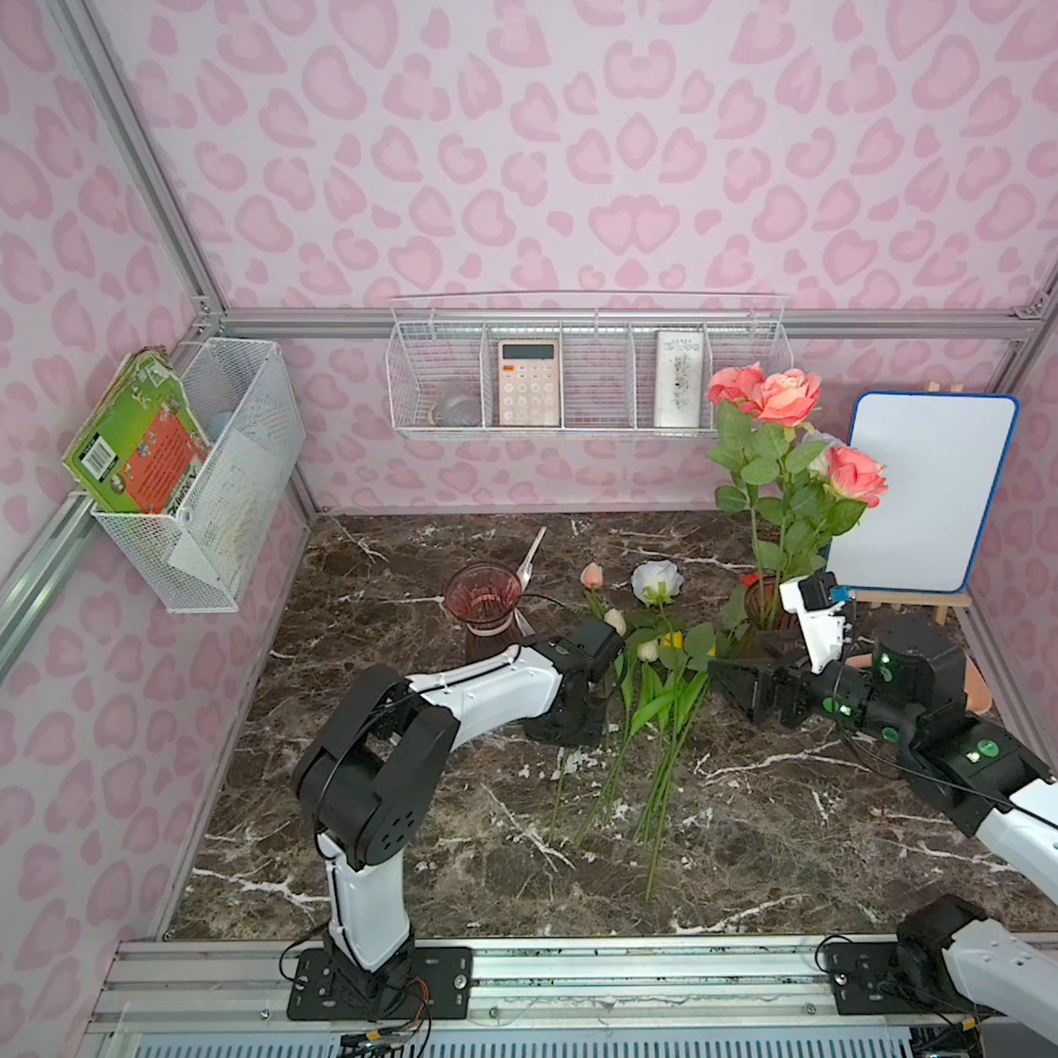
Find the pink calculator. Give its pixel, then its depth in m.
(528, 370), 0.955 m
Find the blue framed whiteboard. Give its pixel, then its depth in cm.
(942, 457), 90.3 cm
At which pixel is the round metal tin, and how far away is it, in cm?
(457, 411), 95.0 cm
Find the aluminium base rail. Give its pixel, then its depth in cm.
(748, 984), 76.0 cm
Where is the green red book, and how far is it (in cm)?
(137, 445), 72.7 cm
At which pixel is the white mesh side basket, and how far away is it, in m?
(202, 556), 0.735 m
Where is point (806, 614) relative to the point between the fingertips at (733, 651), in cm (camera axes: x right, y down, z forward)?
5.2, -4.7, -8.7
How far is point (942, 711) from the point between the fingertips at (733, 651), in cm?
22.2
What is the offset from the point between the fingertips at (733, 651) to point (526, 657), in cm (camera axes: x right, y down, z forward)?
-22.2, -0.1, -5.8
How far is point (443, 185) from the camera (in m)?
0.85
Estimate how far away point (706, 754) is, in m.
0.93
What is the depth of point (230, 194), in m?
0.85
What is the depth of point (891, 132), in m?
0.81
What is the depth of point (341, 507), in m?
1.27
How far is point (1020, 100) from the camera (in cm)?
78.7
